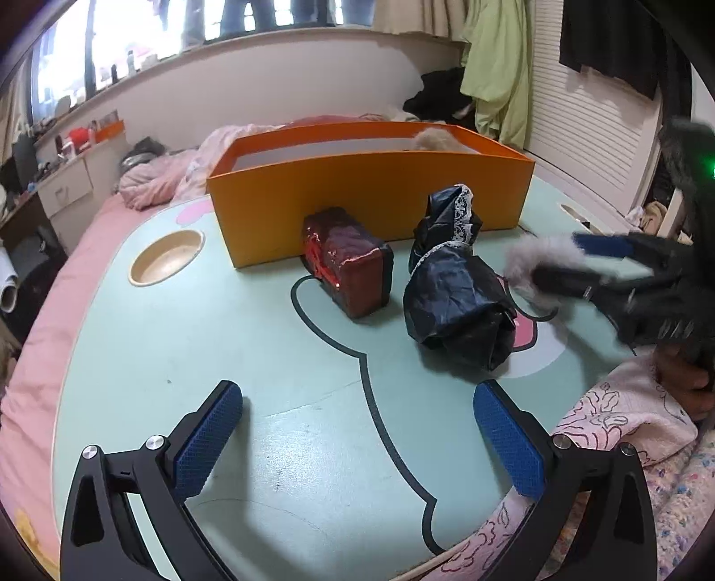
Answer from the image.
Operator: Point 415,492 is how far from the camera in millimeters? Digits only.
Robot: 94
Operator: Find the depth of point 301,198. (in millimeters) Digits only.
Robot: 161
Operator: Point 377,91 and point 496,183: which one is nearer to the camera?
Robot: point 496,183
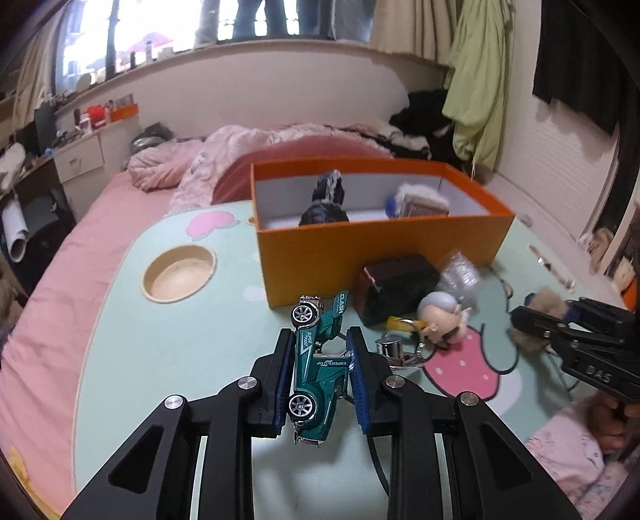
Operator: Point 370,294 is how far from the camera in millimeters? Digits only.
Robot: 157
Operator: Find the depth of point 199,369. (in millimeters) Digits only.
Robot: 140
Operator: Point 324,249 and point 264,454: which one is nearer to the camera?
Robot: point 264,454
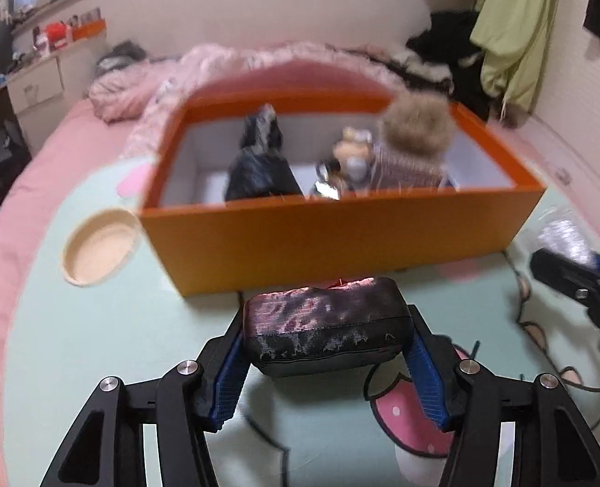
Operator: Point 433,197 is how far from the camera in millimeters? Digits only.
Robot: 128
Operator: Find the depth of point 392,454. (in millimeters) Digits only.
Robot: 107
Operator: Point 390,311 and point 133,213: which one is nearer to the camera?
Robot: point 390,311
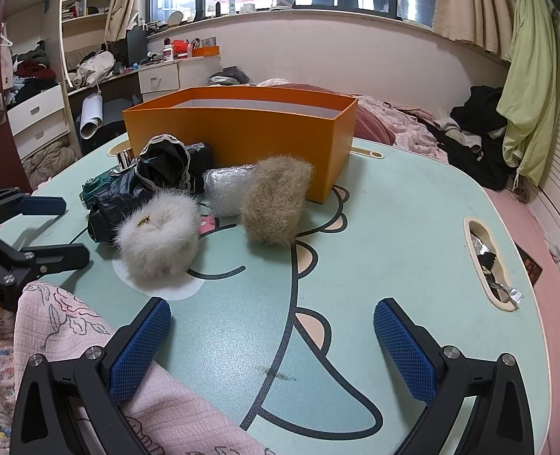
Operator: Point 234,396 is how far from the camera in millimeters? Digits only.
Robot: 80
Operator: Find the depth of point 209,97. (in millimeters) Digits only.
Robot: 299
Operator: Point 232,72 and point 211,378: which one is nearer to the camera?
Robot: point 211,378
